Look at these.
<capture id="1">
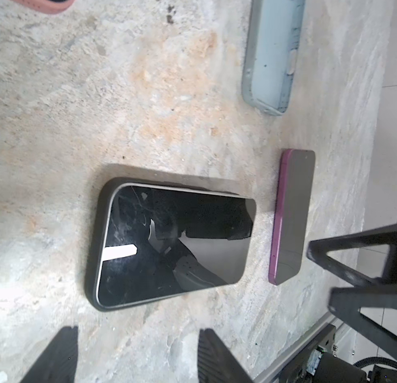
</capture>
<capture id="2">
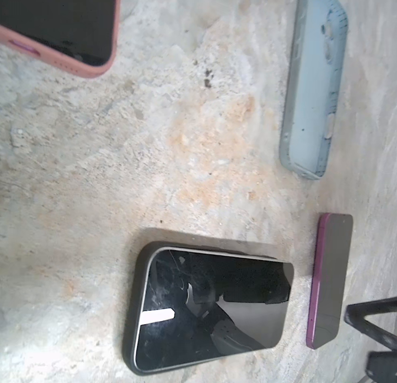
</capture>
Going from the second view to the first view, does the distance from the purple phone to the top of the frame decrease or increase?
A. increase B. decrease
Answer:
B.
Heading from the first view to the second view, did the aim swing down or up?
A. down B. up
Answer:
B.
